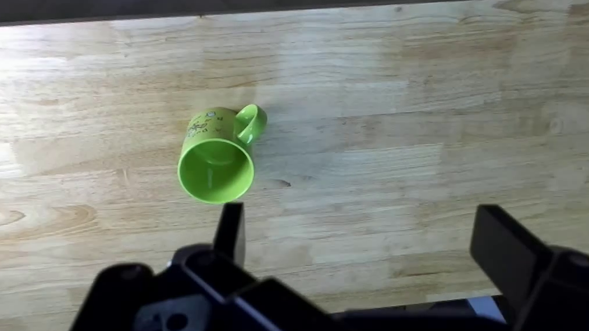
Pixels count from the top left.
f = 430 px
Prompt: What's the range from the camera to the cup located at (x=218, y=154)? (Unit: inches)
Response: Approximately 22.3in.

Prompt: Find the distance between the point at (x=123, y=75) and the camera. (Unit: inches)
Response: Approximately 19.9in.

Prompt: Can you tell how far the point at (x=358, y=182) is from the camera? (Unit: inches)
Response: Approximately 24.5in.

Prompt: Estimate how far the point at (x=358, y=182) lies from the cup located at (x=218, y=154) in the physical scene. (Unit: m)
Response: Approximately 0.207m.

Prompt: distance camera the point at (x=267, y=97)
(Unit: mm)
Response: Approximately 542mm.

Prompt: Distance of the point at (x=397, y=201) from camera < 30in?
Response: Yes.

